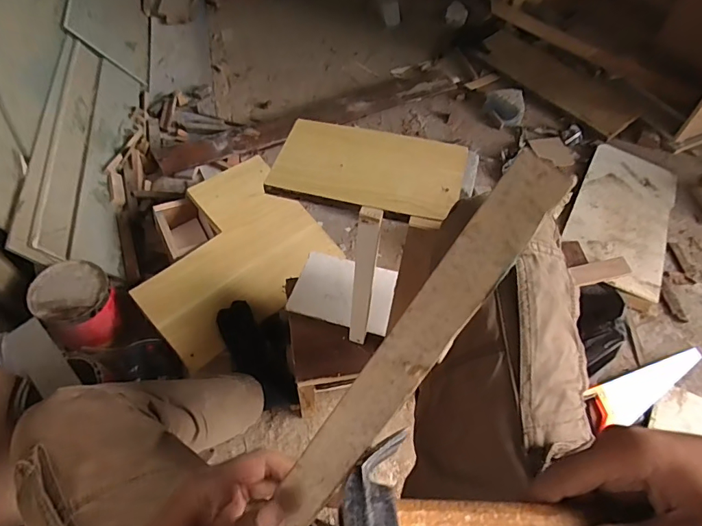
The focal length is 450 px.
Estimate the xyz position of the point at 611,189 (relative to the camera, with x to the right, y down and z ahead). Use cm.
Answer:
(79.4, -22.5, 136.7)

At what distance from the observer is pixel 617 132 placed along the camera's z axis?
1.535 metres

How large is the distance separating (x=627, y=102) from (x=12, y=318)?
2.007m

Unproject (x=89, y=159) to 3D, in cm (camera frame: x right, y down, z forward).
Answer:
(-71.6, -28.2, 122.5)

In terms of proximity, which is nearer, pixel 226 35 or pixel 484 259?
pixel 484 259

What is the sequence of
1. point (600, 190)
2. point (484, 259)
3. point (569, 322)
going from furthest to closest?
point (600, 190)
point (569, 322)
point (484, 259)

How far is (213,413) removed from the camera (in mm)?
710

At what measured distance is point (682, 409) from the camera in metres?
0.999

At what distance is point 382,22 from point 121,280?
4.971ft

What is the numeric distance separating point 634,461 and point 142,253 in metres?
1.181

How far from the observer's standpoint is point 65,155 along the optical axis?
1.171 metres

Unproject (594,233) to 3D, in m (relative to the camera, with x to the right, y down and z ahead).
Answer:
(0.695, -0.083, 1.277)

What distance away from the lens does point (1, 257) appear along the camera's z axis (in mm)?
955

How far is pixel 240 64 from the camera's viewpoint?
1735mm

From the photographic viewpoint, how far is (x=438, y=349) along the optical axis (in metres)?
0.229

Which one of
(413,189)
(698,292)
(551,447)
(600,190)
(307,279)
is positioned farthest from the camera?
(600,190)

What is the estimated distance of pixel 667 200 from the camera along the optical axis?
135.4cm

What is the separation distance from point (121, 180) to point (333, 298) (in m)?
0.791

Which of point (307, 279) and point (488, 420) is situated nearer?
point (488, 420)

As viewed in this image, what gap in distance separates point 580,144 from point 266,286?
45.81 inches

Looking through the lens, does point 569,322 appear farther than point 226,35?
No

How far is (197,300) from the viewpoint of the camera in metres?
1.005

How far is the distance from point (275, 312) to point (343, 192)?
542 millimetres
